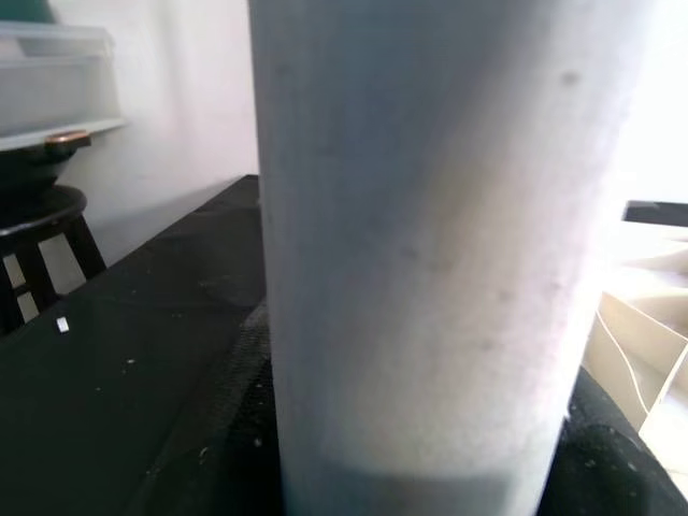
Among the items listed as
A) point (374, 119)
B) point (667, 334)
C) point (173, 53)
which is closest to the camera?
point (374, 119)

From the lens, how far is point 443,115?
4.1 cm

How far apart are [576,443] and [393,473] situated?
0.026 meters

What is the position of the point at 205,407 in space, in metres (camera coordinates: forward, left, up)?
(0.061, 0.019, -0.022)

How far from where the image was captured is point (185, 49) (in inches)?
30.31

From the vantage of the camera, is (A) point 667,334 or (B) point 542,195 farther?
(A) point 667,334

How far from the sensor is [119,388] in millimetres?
300

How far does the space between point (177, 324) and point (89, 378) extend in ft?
0.248

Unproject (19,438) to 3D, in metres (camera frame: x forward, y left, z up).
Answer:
(0.265, 0.197, -0.113)

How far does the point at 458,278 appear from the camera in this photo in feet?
0.153

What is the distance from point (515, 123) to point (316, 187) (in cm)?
2.1

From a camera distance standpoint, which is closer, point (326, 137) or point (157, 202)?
point (326, 137)

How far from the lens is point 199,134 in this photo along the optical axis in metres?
0.829

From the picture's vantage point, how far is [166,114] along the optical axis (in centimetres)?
81.9

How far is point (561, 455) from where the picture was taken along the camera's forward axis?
0.061 m

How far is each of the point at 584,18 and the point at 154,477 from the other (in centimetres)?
7.0

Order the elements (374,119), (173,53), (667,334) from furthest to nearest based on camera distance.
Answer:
1. (173,53)
2. (667,334)
3. (374,119)

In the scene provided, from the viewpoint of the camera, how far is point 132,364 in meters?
0.320

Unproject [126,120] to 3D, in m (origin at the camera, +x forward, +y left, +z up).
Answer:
(0.827, 0.415, 0.251)

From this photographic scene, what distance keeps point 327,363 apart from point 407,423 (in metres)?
0.013

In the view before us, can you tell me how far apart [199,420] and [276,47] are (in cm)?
4.9

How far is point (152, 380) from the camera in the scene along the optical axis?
30.7 centimetres

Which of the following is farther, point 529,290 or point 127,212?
point 127,212
